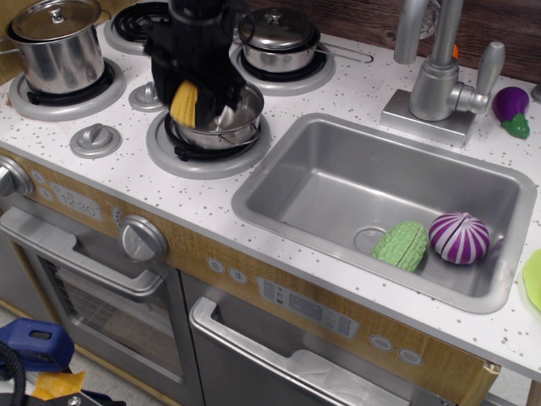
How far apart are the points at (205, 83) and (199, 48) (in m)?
0.04
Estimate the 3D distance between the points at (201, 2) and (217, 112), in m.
0.12
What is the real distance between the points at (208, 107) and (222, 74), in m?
0.03
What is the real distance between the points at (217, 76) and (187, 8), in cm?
5.7
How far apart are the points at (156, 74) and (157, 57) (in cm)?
1.7
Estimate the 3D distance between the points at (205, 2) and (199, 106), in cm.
9.5
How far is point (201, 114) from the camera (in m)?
0.44
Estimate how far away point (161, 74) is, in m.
0.44
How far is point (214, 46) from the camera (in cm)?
40.9
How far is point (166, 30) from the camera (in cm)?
42.5
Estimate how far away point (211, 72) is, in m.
0.41
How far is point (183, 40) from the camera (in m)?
0.40
